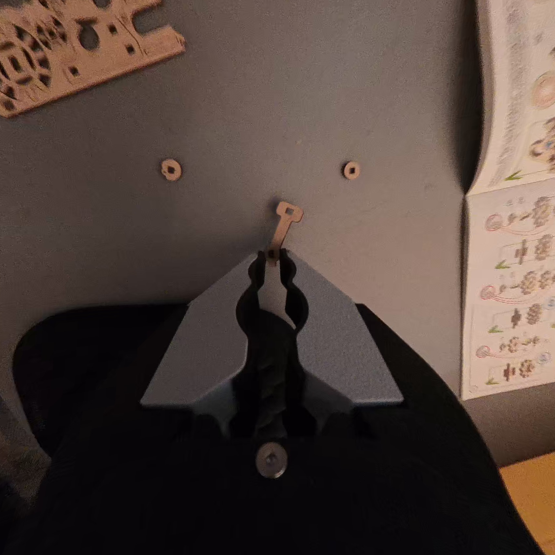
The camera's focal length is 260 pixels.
pixel (140, 327) depth estimate:
152 millimetres.
dist pixel (171, 328) to pixel (464, 381):
217 millimetres.
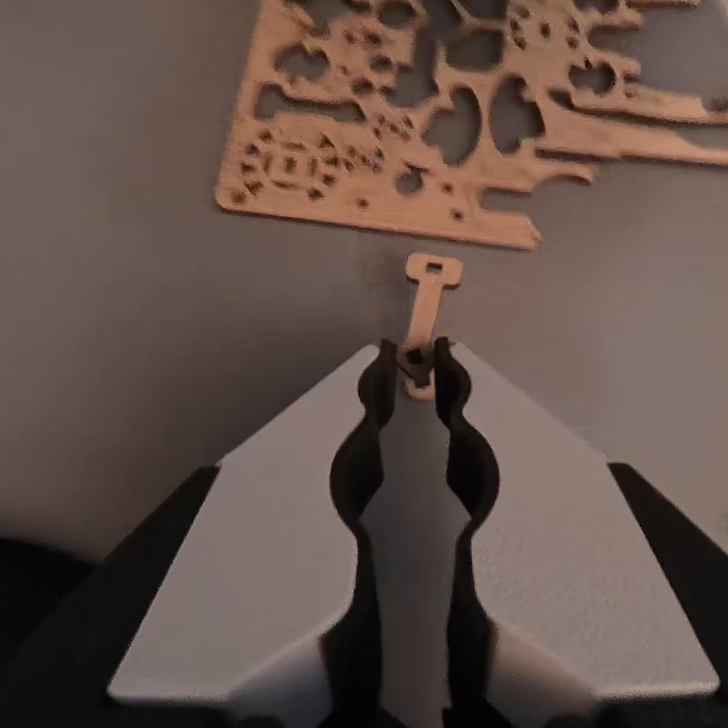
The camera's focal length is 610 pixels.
pixel (7, 382) depth estimate:
181 millimetres.
dist pixel (712, 629) to pixel (446, 559):
96 millimetres.
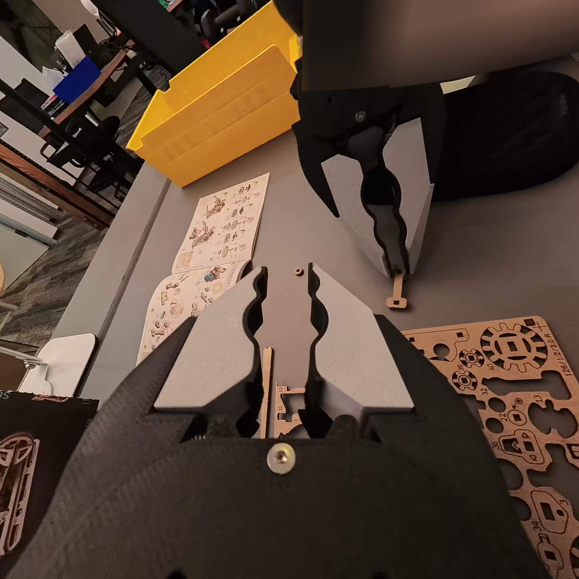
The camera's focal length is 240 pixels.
pixel (191, 568) depth estimate:
38 millimetres.
dist pixel (390, 287) to pixel (534, 378):
99 millimetres.
